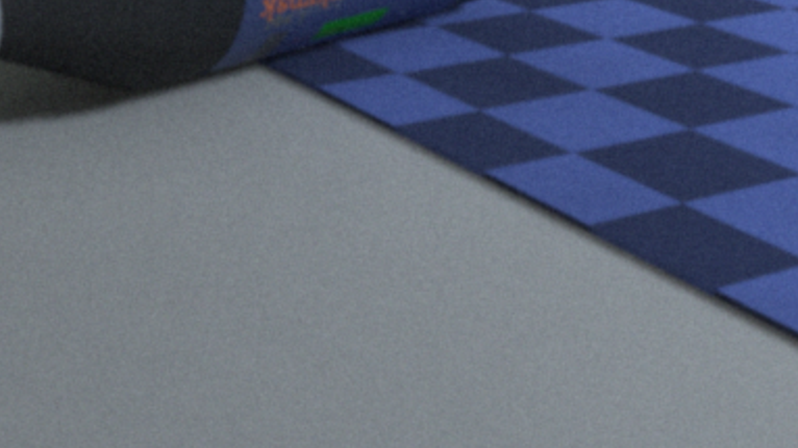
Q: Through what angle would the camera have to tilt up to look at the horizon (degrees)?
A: 22
